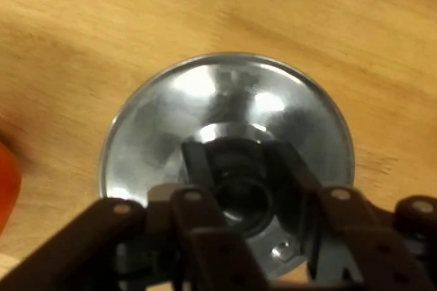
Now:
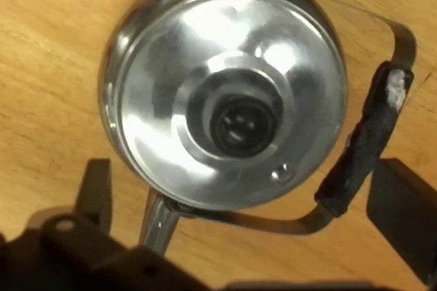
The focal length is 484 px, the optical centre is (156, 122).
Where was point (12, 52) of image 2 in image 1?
out of view
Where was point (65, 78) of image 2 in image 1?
out of view
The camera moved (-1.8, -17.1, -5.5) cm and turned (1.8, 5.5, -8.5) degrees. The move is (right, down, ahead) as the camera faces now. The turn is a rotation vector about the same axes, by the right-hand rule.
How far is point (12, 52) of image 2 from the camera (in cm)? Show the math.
Same point in image 1: out of view, so can't triangulate
Depth ≈ 26.3 cm
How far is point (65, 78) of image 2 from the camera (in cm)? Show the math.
Same point in image 1: out of view, so can't triangulate
Depth ≈ 26.8 cm
